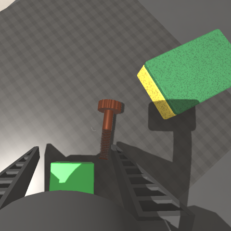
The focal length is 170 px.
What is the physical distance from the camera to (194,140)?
7.87 inches

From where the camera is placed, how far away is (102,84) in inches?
7.65

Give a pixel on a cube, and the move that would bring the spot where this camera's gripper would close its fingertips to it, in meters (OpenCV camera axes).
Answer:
(72, 176), offset (0.003, 0.016, -0.022)

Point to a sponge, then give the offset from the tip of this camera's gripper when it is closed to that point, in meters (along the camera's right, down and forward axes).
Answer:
[192,73], offset (0.113, -0.075, 0.029)

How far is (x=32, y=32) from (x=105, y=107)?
134 mm

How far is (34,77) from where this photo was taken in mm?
180

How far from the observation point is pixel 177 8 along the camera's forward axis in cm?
23.9

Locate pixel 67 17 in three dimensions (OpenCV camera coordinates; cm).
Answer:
(-6.1, -12.4, 20.6)

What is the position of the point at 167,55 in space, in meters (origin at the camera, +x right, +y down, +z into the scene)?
(0.050, -0.061, 0.183)

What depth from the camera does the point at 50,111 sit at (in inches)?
6.91

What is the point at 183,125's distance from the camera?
201 millimetres

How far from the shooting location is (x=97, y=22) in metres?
0.212

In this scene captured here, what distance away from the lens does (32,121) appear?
16.9 cm

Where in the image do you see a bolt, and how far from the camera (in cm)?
[108, 111], 17.1 cm
